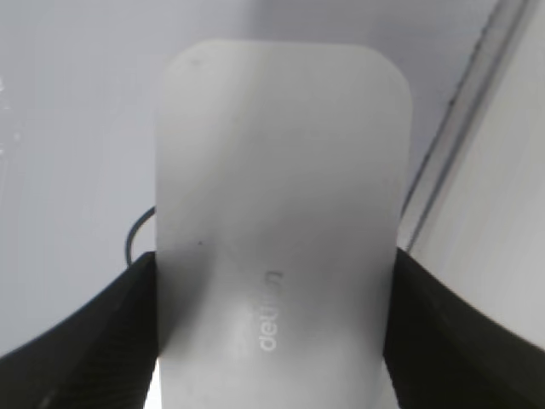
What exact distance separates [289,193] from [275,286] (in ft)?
0.078

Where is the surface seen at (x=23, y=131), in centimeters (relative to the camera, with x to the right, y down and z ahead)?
(-12.9, -2.9, 21.7)

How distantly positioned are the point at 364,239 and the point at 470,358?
0.126 feet

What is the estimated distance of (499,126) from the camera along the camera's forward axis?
0.228m

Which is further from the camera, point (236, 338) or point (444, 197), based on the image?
point (444, 197)

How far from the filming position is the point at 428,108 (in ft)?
0.710

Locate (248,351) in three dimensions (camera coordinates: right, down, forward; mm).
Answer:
(-7, 42, 108)

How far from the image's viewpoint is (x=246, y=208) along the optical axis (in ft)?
0.332

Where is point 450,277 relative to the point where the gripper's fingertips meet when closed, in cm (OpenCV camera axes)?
(10.5, 2.6, 12.6)

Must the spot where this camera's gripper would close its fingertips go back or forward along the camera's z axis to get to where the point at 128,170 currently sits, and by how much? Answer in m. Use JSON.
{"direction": "forward", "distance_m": 0.101}

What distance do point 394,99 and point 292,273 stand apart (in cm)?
4.8

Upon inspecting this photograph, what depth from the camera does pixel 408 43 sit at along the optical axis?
0.210m

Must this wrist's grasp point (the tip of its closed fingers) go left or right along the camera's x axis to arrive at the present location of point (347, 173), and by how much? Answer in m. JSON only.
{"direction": "right", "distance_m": 0.019}

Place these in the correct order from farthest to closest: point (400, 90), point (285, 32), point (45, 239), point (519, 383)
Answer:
point (45, 239), point (285, 32), point (400, 90), point (519, 383)

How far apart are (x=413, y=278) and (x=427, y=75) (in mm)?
146

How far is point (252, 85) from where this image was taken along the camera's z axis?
98mm

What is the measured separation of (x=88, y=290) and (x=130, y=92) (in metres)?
0.114

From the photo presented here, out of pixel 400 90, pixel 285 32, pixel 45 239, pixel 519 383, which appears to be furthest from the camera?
pixel 45 239

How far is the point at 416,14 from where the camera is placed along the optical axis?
0.207 m

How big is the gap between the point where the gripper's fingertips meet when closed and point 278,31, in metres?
0.134

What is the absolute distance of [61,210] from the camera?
8.93 inches

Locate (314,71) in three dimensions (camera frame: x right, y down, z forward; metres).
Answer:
(0.009, -0.027, 0.097)

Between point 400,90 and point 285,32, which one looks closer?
point 400,90

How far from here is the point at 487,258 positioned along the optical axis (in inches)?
9.62

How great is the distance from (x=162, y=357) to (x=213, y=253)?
0.032m

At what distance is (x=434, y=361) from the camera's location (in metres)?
0.082

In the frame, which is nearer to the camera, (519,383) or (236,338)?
(519,383)
